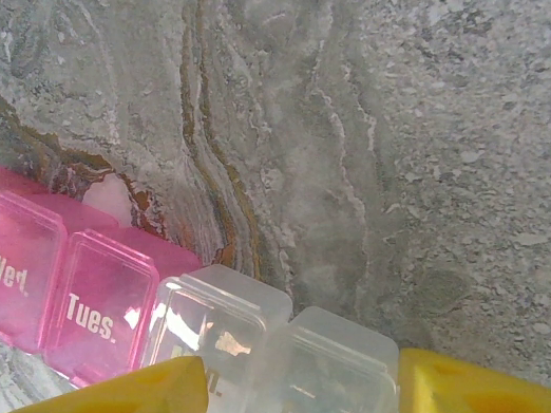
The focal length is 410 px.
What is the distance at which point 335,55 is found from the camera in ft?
0.33

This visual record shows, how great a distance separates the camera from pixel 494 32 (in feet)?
0.29

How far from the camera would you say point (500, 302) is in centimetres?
9.2

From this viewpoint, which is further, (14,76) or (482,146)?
(14,76)

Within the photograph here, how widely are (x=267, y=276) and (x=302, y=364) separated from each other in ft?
0.10

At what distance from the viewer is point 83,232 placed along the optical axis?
104mm

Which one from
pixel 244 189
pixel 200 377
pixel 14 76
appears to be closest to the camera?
pixel 200 377

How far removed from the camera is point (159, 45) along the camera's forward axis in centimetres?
11.8

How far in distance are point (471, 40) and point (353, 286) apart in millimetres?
64

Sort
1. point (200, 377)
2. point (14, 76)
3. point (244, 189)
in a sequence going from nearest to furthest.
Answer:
point (200, 377), point (244, 189), point (14, 76)

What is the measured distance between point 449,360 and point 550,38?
7.2 centimetres

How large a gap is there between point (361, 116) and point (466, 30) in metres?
0.03

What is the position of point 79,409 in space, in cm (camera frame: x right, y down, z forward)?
(-3.3, 3.4, 7.0)

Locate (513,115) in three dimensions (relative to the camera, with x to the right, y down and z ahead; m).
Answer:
(0.053, -0.020, 0.089)

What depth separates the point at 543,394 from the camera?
6.6cm

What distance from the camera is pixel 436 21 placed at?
9.3 cm

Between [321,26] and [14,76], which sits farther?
[14,76]

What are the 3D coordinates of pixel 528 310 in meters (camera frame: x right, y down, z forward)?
(0.058, 0.024, 0.090)

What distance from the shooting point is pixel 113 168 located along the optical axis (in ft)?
0.42

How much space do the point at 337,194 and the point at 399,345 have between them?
0.134 ft

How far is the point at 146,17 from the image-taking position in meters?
0.12

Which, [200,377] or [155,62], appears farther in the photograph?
[155,62]

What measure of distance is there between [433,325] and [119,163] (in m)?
0.10
